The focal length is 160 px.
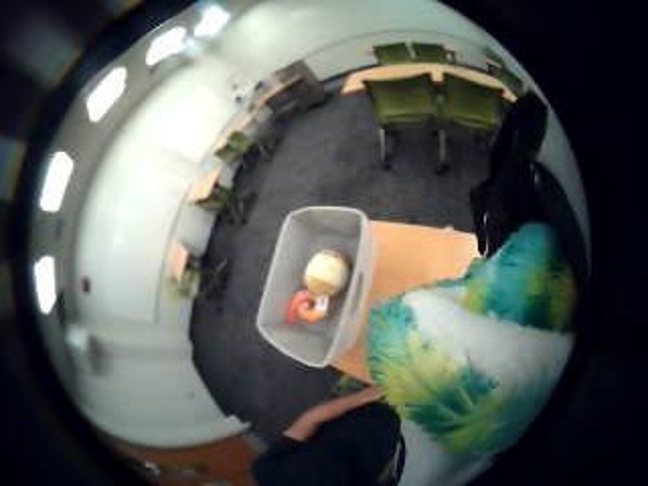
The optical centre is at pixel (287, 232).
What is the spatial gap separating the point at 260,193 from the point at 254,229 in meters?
0.56

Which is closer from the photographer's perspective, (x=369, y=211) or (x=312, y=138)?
(x=369, y=211)

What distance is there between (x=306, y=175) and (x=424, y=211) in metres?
1.25

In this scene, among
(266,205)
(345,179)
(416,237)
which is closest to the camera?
(416,237)

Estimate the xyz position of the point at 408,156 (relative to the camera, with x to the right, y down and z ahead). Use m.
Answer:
(1.082, -0.684, 1.106)

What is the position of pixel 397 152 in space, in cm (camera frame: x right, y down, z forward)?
(102.6, -74.7, 117.5)

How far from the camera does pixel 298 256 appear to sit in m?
0.49

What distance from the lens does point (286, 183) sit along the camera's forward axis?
1906 millimetres

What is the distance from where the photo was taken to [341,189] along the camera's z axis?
1.42m

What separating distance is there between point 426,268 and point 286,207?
5.021ft

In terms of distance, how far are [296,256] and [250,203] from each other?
6.133 feet

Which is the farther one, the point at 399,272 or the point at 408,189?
the point at 408,189

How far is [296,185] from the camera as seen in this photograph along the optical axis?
1787 millimetres

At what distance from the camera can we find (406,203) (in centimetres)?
102.7

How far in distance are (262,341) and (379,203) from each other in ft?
5.50

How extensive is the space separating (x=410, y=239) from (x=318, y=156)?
1659 millimetres

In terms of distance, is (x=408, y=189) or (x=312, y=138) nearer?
(x=408, y=189)

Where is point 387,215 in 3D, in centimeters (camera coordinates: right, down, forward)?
(77.7, -13.2, 109.4)

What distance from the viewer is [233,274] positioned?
188.6 centimetres

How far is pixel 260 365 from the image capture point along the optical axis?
1273 mm

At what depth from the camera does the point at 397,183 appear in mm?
1111

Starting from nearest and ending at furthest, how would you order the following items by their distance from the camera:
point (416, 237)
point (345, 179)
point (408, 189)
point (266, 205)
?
point (416, 237), point (408, 189), point (345, 179), point (266, 205)

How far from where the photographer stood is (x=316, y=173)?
167.3 centimetres
